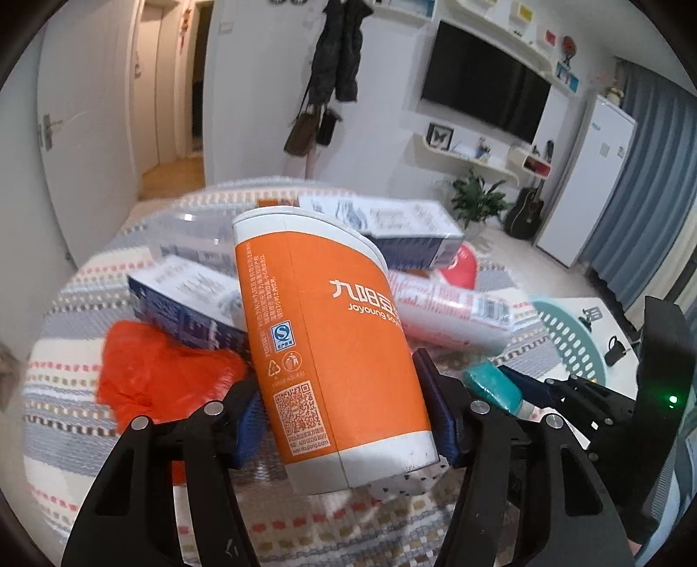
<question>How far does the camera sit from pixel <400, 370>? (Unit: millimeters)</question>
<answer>94 millimeters</answer>
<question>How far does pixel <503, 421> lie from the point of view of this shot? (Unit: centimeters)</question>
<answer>6.7 centimeters</answer>
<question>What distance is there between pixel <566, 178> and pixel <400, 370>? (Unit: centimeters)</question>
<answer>272.4 centimeters</answer>
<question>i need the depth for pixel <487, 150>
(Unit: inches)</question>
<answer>66.5 inches</answer>
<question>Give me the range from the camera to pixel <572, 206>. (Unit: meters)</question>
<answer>1.729 meters</answer>
